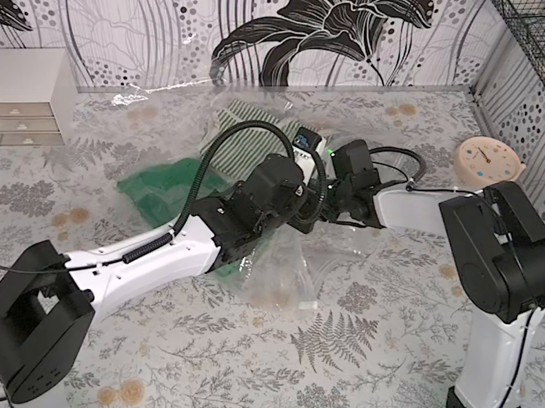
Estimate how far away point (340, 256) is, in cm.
93.8
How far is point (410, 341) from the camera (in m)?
0.854
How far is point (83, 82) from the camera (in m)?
1.255
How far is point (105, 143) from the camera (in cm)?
113.5
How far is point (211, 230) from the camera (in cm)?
59.2
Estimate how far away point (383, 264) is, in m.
0.942
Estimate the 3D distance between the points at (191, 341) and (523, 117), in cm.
85.7
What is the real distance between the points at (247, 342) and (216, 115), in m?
0.498
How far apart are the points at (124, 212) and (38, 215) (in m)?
0.174
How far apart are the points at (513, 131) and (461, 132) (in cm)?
11.6
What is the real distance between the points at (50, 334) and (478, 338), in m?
0.489
